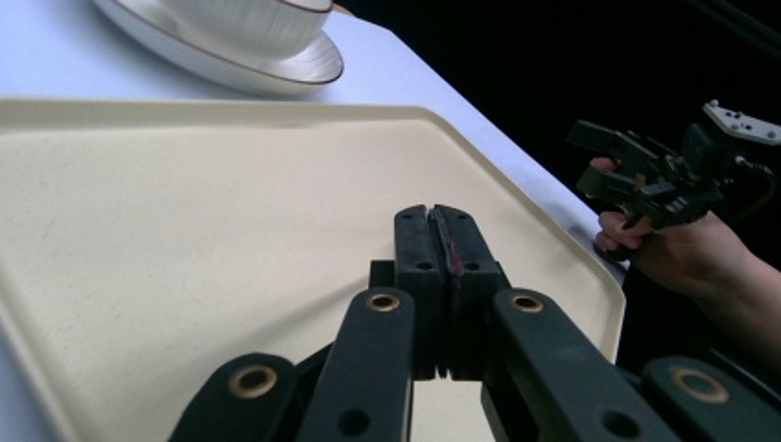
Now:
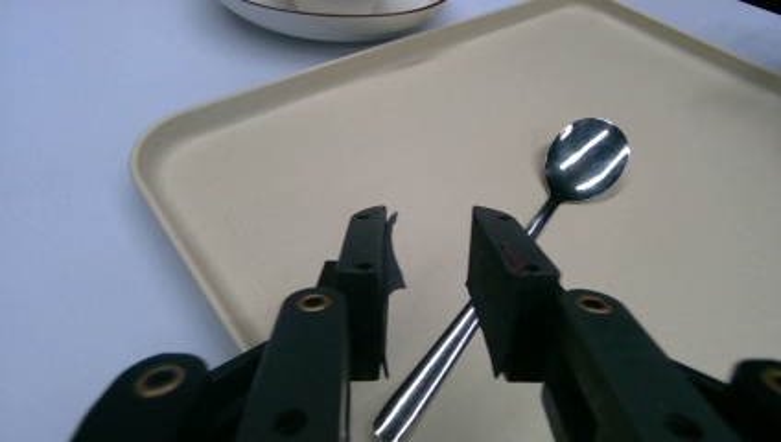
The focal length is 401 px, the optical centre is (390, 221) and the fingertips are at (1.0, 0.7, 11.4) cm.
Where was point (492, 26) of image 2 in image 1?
[362, 116]
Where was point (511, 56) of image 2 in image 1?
[374, 145]
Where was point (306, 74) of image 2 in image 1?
[182, 104]
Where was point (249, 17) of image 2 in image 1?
[126, 27]
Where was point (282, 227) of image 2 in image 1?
[121, 257]
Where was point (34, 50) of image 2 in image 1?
out of view
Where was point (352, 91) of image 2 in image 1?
[226, 135]
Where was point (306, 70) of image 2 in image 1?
[183, 101]
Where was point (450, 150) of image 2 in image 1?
[312, 214]
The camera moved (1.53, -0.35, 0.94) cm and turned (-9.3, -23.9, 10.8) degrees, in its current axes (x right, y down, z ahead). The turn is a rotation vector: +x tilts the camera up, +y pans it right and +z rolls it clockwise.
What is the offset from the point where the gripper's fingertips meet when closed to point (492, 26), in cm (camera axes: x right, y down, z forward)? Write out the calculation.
Match in image 1: (362, 116)
Lens distortion: small
Without the rotation = (362, 116) rotated by (9.3, 23.9, -10.8) degrees = (509, 26)
Shift in x = 509 - 492 = 17 px
Pixels from centre = 509 - 390 = 119 px
Depth = (focal length × move right - pixels from centre × move ahead) / shift = (401 × 1.53 - 119 × 0.94) / 17 = (613.53 - 111.86) / 17 = 501.67 / 17 = 29.5 cm
Right of the camera = (x - centre x) × depth / focal length = (492 - 390) × 29.5 / 401 = 7.5 cm
Down from the camera = (y - centre y) × depth / focal length = (26 - 221) × 29.5 / 401 = -14.3 cm
Offset = (right, down, depth) - fingertips = (7.5, -14.3, 29.5) - (1.0, 0.7, 11.4) = (6.5, -15.0, 18.1) cm
Between the fingers? no
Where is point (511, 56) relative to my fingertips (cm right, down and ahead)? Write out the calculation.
Match in image 1: (374, 145)
Lens distortion: small
Without the rotation = (374, 145) rotated by (9.3, 23.9, -10.8) degrees = (528, 54)
Shift in x = 528 - 511 = 17 px
Pixels from centre = 528 - 390 = 138 px
Depth = (focal length × move right - pixels from centre × move ahead) / shift = (401 × 1.53 - 138 × 0.94) / 17 = (613.53 - 129.72) / 17 = 483.81 / 17 = 28.5 cm
Right of the camera = (x - centre x) × depth / focal length = (511 - 390) × 28.5 / 401 = 8.6 cm
Down from the camera = (y - centre y) × depth / focal length = (56 - 221) × 28.5 / 401 = -11.7 cm
Offset = (right, down, depth) - fingertips = (8.6, -11.7, 28.5) - (1.0, 0.7, 11.4) = (7.6, -12.4, 17.1) cm
Between the fingers? no
